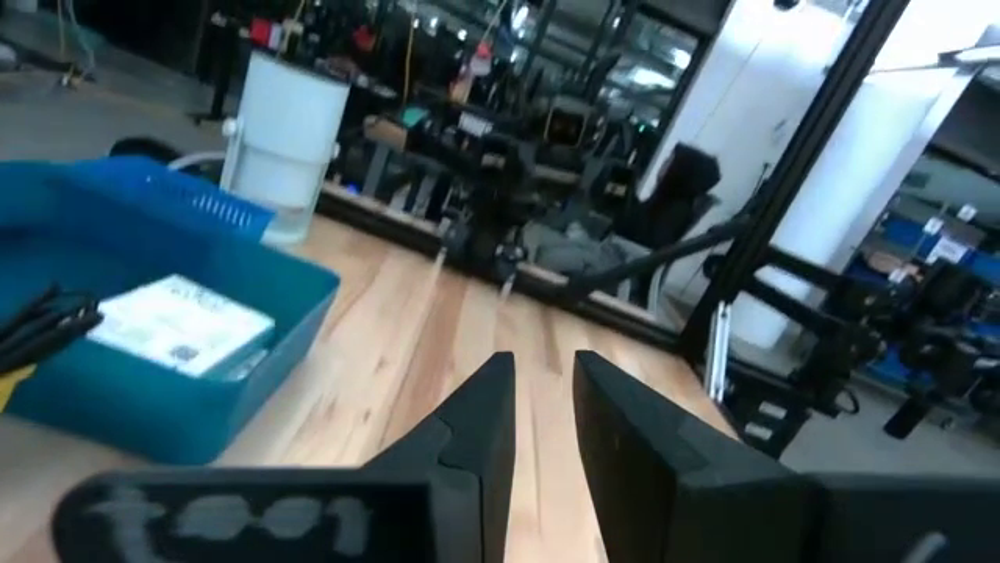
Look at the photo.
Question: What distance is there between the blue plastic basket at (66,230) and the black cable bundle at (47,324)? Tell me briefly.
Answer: 25.2 cm or so.

